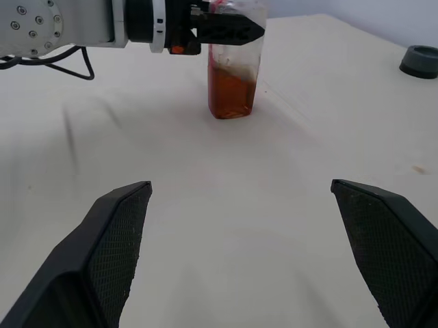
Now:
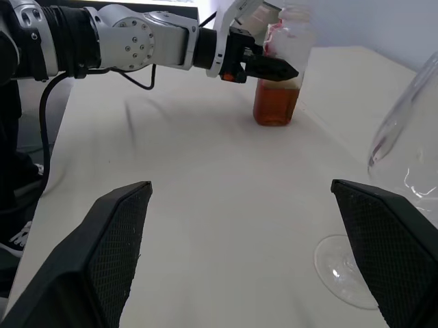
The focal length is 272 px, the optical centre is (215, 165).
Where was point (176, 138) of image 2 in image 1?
[124, 143]
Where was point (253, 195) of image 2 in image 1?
[215, 206]
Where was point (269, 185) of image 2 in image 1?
[233, 191]
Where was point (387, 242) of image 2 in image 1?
on the gripper
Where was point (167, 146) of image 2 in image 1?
[113, 155]
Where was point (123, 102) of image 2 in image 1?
[60, 103]
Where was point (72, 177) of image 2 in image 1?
out of view
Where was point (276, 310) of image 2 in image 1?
out of view
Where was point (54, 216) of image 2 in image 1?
out of view
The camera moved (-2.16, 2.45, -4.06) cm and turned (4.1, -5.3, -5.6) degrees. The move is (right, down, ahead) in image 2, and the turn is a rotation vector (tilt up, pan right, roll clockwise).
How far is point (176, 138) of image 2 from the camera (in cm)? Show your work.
In image 1: (124, 143)
Lens distortion: small
Corrected for the turn = (124, 143) rotated by (-4.1, 5.3, 5.6) degrees = (153, 156)
Shift in x = 153 − 176 = -23 px
Pixels from centre = 153 − 215 = -62 px
Depth = (focal length × move right − pixels from centre × move ahead) ÷ shift = (272 × (-2.16) − (-62) × (-4.06)) ÷ (-23) = (-587.52 − 251.72) ÷ (-23) = -839.24 ÷ (-23) = 36.5 cm
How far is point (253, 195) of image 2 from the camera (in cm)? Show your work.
In image 1: (215, 206)
Lens distortion: small
Corrected for the turn = (215, 206) rotated by (-4.1, 5.3, 5.6) degrees = (235, 227)
Shift in y = 227 − 195 = 32 px
Pixels from centre = 227 − 165 = 62 px
Depth = (focal length × move down − pixels from centre × move ahead) ÷ shift = (272 × 2.45 − 62 × (-4.06)) ÷ 32 = (666.4 − (-251.72)) ÷ 32 = 918.12 ÷ 32 = 28.7 cm
